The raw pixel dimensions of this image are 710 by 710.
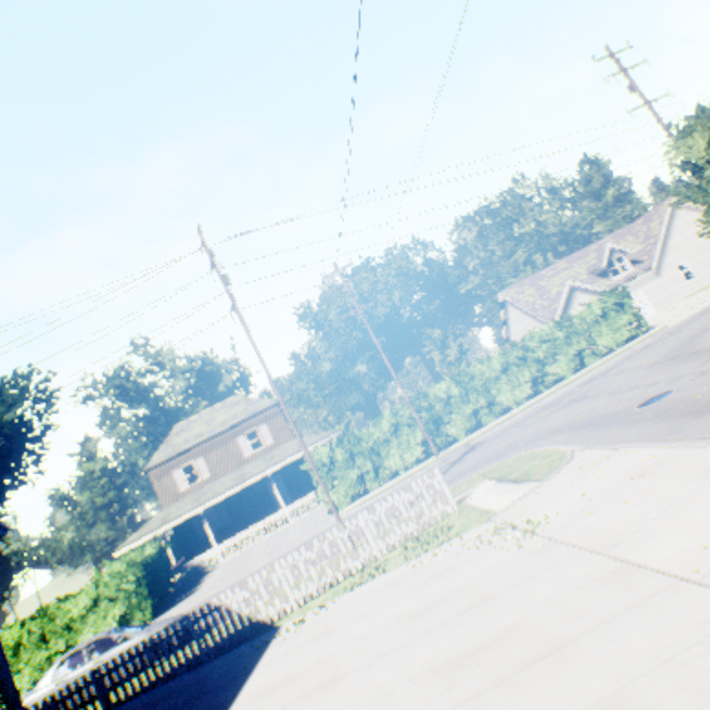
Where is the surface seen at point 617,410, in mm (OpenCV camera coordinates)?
(8193, 1628, 18476)

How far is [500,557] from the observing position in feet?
36.7

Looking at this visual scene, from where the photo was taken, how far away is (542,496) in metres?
13.6

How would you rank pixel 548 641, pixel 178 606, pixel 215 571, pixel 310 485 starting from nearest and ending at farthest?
pixel 548 641 → pixel 178 606 → pixel 215 571 → pixel 310 485

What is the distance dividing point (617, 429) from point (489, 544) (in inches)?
237

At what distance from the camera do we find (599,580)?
8198mm

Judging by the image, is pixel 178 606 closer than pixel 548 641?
No

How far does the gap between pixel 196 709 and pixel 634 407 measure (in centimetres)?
1369

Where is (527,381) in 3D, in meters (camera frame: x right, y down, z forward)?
(10.53, 1.41, 35.85)

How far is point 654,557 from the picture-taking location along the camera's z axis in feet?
26.5

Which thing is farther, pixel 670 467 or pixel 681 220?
pixel 681 220

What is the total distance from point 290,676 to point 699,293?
4366cm

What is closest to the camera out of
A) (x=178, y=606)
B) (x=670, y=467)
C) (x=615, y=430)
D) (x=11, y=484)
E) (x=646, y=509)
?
(x=646, y=509)

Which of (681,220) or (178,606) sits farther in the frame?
(681,220)

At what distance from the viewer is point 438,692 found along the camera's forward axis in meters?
7.26

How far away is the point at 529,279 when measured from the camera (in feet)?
169

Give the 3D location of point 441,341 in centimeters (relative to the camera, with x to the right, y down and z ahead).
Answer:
(885, -169, 5934)

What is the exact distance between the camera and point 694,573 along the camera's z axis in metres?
7.16

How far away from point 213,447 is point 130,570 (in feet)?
44.5

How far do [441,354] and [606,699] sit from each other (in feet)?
175

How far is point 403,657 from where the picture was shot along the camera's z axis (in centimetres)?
870

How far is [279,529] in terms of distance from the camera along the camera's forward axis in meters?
41.7

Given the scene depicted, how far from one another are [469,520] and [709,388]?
271 inches
